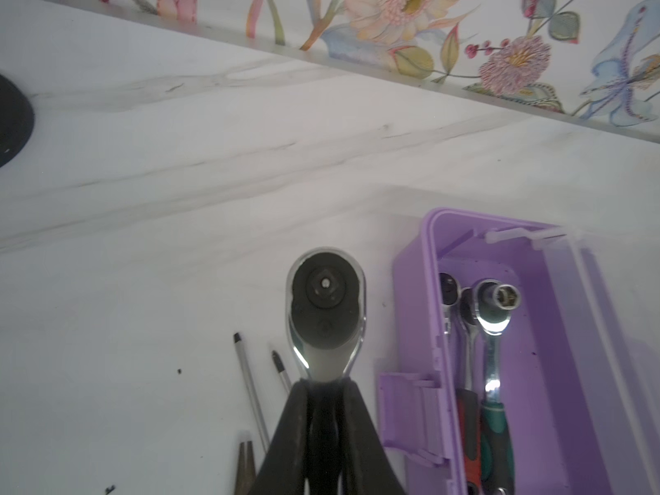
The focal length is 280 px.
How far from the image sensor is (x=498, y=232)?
9.13 inches

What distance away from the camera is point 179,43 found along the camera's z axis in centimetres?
31.0

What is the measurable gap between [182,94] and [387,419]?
13.54 inches

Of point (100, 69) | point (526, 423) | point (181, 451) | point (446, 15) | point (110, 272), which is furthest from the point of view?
point (446, 15)

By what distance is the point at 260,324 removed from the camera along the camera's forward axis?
0.735 feet

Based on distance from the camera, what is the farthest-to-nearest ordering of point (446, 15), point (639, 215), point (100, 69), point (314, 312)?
point (639, 215)
point (446, 15)
point (100, 69)
point (314, 312)

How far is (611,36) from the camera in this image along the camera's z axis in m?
0.356

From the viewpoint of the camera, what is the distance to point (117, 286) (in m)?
0.210

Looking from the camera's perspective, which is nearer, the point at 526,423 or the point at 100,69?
the point at 526,423

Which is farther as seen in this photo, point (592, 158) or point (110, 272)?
point (592, 158)

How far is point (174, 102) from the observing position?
280 mm

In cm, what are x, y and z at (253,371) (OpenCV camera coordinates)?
(-5.8, 8.7, 21.1)

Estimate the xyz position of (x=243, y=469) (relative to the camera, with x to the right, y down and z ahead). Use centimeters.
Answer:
(-5.7, 13.7, 18.6)

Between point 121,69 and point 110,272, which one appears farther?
point 121,69

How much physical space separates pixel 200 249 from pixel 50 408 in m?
0.131

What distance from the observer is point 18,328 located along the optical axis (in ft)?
0.613

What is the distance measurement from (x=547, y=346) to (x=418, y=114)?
0.918 feet

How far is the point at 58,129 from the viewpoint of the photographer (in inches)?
9.54

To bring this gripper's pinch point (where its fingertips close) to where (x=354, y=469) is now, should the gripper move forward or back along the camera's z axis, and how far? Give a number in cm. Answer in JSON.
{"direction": "back", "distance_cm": 3.4}

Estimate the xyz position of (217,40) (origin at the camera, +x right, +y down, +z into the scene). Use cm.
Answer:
(-14.3, -24.5, 34.3)

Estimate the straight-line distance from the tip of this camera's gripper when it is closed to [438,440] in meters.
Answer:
0.105

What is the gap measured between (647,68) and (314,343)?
1.989 ft

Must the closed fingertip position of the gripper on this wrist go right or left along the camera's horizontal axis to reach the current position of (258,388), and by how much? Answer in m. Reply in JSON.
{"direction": "left", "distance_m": 0.051}

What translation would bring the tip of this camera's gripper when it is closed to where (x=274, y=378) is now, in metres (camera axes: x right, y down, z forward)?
(-0.040, 0.044, 0.117)

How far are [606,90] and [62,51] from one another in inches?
27.94

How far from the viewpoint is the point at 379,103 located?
1.140 feet

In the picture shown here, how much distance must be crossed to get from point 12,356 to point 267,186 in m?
0.212
